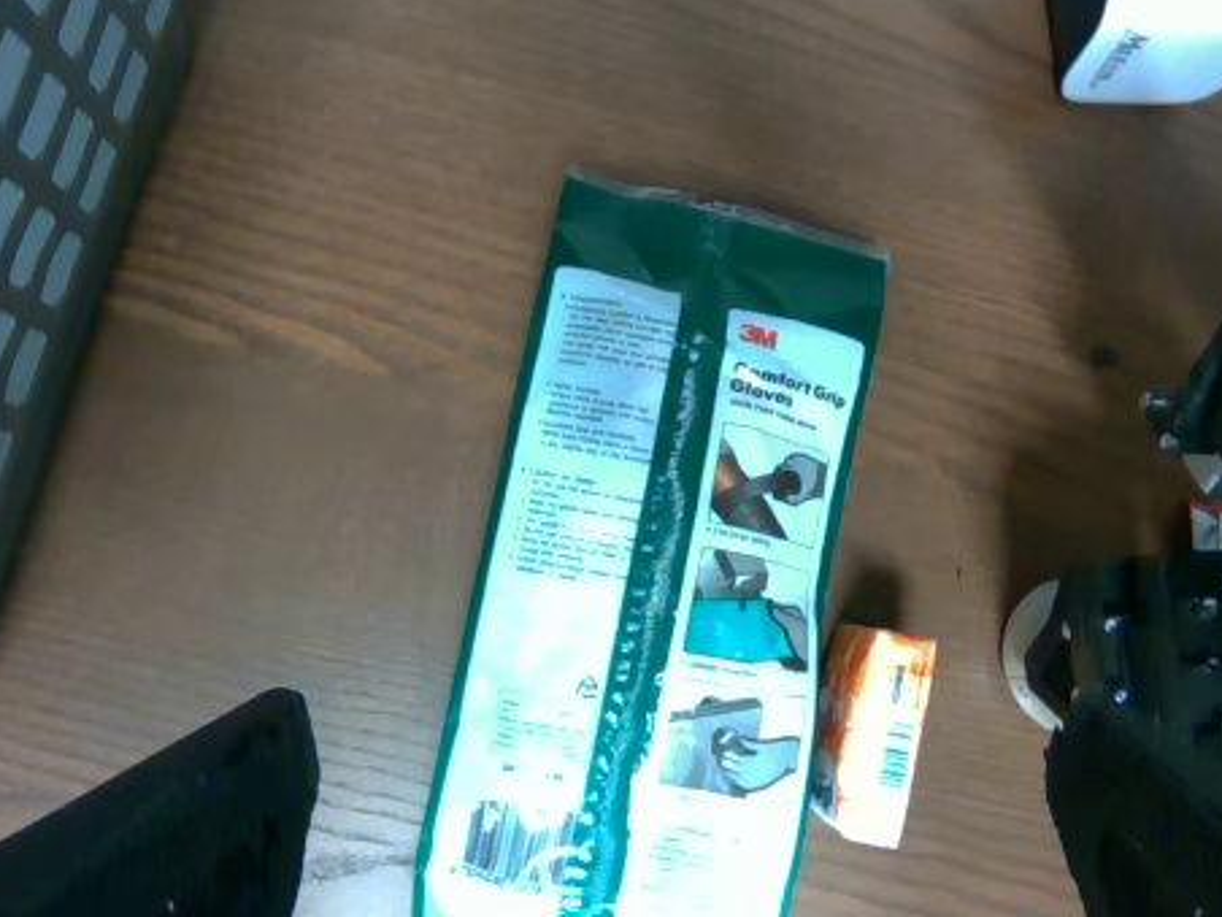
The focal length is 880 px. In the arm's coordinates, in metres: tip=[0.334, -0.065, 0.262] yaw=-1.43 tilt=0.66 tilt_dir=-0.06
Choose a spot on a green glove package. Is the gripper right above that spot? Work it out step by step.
Green glove package: pixel (620, 793)
Where the gripper would land: (576, 640)
Gap right in the picture ≈ 0.018 m
Gap up in the picture ≈ -0.053 m
Picture right, in the arm's axes = (cos(yaw), sin(yaw)) = (cos(-1.43), sin(-1.43)) = (0.140, -0.990)
Picture up, in the arm's axes = (-sin(yaw), cos(yaw)) = (0.990, 0.140)
Move = gap right × picture right + gap up × picture up = 0.018 × (0.140, -0.990) + (-0.053) × (0.990, 0.140) = (-0.050, -0.025) m
Target = tip + move = (0.334, -0.065) + (-0.050, -0.025) = (0.284, -0.090) m
Distance to move = √((-0.050)² + (-0.025)²) = 0.056 m
Lined up (within 0.02 m)? 0.056 ≥ 0.02, so no
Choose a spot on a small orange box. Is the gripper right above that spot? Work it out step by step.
Small orange box: pixel (877, 661)
Where the gripper would land: (576, 640)
Gap right in the picture ≈ 0.110 m
Gap up in the picture ≈ -0.007 m
Picture right, in the arm's axes = (cos(yaw), sin(yaw)) = (cos(-1.43), sin(-1.43)) = (0.140, -0.990)
Picture up, in the arm's axes = (-sin(yaw), cos(yaw)) = (0.990, 0.140)
Move = gap right × picture right + gap up × picture up = 0.110 × (0.140, -0.990) + (-0.007) × (0.990, 0.140) = (0.008, -0.110) m
Target = tip + move = (0.334, -0.065) + (0.008, -0.110) = (0.342, -0.175) m
Distance to move = √(0.008² + (-0.110)²) = 0.110 m
Lined up (within 0.02 m)? 0.110 ≥ 0.02, so no
